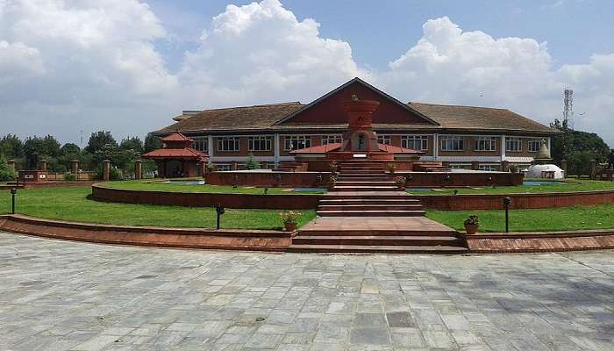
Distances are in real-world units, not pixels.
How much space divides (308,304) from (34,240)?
10426 millimetres

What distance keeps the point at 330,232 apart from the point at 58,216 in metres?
10.3

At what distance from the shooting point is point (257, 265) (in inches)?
409

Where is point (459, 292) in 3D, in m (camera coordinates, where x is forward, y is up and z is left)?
(8.02, -2.02, -2.63)

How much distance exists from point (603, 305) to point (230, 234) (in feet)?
28.4

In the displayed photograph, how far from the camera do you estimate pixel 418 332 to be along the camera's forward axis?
242 inches

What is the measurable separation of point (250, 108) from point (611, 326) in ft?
182

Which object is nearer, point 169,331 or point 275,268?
point 169,331

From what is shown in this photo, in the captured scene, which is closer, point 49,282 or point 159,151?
point 49,282

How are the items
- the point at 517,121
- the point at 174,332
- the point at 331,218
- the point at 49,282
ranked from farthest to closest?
the point at 517,121 > the point at 331,218 > the point at 49,282 > the point at 174,332

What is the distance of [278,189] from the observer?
2250 centimetres

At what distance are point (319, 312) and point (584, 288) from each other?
16.1ft

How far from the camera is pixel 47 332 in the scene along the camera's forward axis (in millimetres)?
6148

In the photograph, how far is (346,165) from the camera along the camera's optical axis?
2450cm

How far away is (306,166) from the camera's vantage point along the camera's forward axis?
28188 mm

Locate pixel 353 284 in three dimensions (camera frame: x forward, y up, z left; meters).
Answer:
(8.62, -2.03, -0.87)

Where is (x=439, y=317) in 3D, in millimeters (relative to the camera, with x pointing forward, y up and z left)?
(6723, -2050, -1923)

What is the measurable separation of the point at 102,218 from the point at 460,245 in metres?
11.6

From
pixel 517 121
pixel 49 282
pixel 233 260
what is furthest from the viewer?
pixel 517 121

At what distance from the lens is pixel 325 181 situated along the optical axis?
73.1 ft

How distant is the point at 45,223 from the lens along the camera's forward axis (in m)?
15.1

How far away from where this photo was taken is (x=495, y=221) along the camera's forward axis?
14680 millimetres

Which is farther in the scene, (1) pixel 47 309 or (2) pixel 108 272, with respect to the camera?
(2) pixel 108 272
